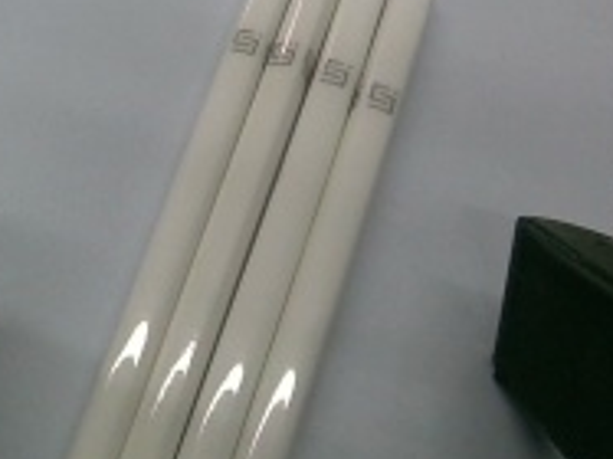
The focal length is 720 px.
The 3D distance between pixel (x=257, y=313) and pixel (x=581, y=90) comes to 3 inches.
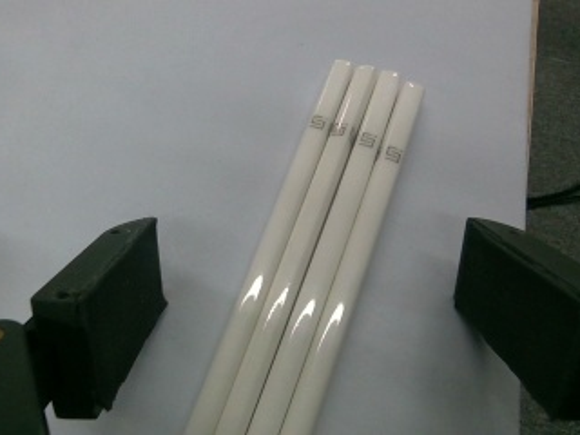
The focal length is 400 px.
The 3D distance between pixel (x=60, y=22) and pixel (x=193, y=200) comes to 4 inches.
